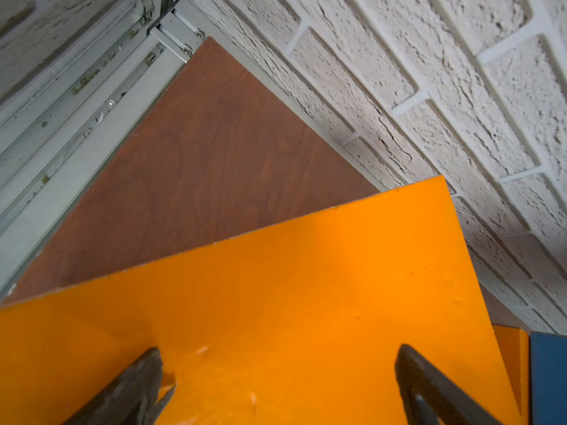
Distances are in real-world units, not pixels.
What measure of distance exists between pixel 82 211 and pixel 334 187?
0.27m

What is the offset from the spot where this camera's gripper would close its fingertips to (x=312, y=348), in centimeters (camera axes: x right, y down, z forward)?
(1.6, 1.5, 3.2)

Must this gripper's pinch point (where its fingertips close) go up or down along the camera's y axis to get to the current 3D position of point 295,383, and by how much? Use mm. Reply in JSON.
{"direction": "down", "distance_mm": 29}

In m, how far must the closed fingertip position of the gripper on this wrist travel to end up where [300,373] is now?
0.04

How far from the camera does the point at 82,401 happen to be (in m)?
0.09

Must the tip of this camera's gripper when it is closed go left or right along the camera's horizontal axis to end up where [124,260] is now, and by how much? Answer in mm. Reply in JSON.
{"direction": "left", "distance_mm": 131}

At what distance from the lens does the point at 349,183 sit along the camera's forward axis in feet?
1.13

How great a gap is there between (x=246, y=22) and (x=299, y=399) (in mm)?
346

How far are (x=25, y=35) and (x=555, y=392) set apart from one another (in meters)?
0.57

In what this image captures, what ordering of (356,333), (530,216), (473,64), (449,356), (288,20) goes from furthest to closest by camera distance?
(530,216), (288,20), (473,64), (449,356), (356,333)

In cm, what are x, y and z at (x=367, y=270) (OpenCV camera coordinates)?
(5.3, 3.5, 15.1)

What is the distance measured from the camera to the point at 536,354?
0.27 metres

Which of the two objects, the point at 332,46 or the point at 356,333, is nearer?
the point at 356,333

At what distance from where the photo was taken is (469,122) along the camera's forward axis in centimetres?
28.1

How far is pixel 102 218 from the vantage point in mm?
195

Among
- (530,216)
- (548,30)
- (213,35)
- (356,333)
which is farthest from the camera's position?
(530,216)

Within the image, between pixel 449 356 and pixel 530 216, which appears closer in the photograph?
pixel 449 356

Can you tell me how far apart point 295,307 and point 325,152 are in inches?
9.75

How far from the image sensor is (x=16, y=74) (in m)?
0.19

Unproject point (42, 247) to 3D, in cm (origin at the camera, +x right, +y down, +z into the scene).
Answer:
(-18.6, 2.5, 18.2)

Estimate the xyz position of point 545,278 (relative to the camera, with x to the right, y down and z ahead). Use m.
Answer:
(0.497, 0.117, 0.452)

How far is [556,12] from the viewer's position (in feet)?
0.63

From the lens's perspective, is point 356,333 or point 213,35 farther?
point 213,35

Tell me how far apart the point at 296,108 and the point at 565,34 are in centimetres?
25.3

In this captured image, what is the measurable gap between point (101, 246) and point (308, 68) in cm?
28.6

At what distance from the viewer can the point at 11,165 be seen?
191 millimetres

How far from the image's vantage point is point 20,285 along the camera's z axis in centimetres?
16.3
